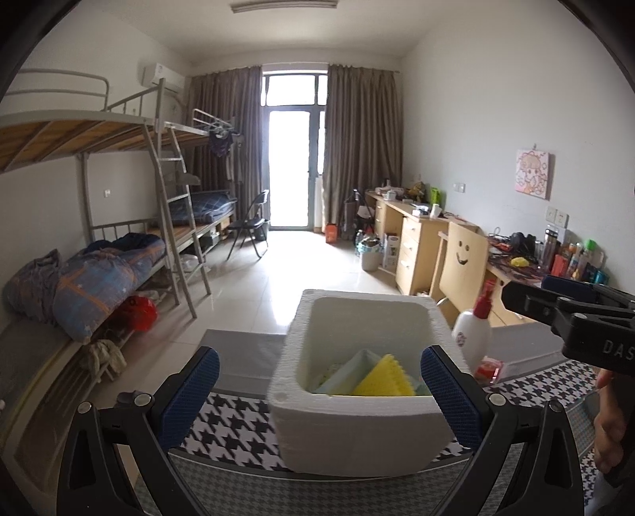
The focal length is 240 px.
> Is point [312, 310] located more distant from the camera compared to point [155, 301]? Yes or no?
No
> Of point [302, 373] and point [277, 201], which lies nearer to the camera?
point [302, 373]
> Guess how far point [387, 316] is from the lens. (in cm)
29.4
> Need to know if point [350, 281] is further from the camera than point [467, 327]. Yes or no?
Yes
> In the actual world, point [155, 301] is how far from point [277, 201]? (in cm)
251.5
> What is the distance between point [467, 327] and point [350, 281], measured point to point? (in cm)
206.9
